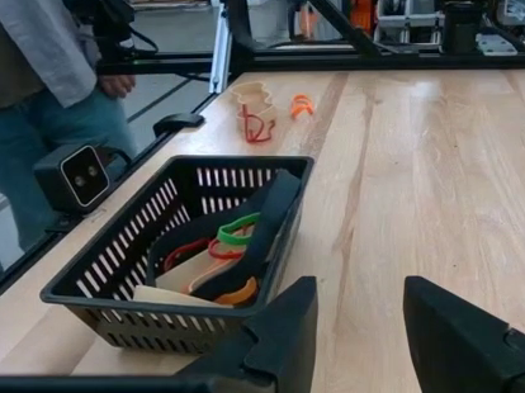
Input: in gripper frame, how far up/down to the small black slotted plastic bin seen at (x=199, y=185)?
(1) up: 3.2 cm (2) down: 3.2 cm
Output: 2
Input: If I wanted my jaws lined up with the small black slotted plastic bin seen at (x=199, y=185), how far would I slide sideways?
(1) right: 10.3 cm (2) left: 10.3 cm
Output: 2
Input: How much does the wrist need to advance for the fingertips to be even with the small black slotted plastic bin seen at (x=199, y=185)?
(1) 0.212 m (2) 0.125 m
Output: 1
